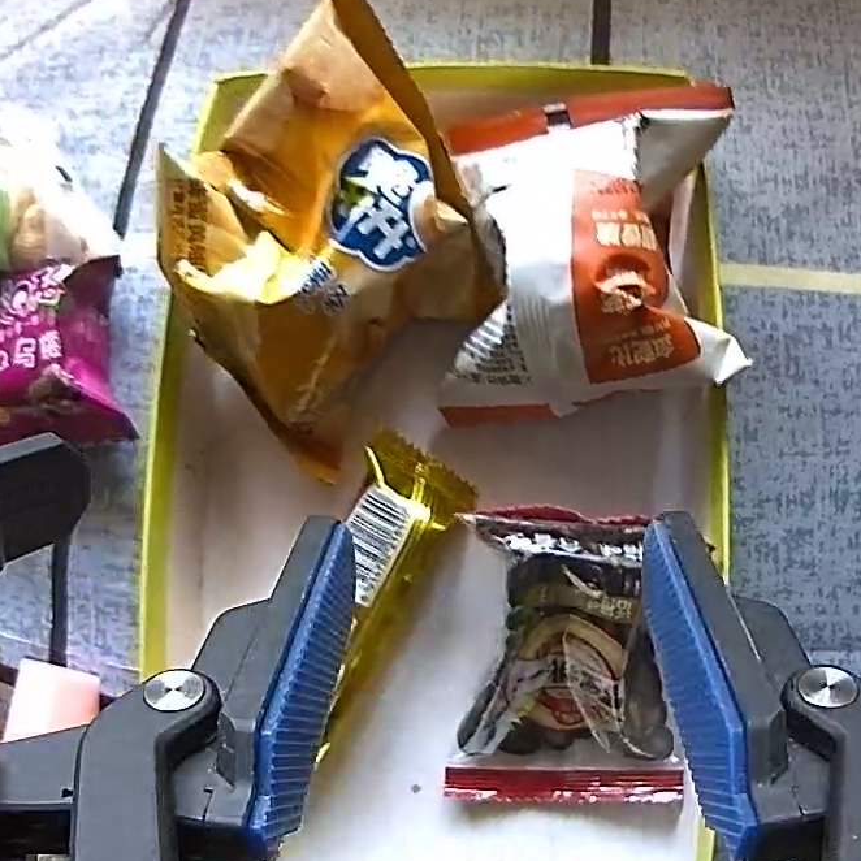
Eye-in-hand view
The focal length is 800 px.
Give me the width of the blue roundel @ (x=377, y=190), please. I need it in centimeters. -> Probably around 2.1 cm.
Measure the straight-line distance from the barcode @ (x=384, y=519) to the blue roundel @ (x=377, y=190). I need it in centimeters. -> Approximately 8.5 cm.
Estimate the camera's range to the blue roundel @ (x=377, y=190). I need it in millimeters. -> I'd estimate 199 mm.
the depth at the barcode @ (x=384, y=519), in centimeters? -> 20.4 cm.
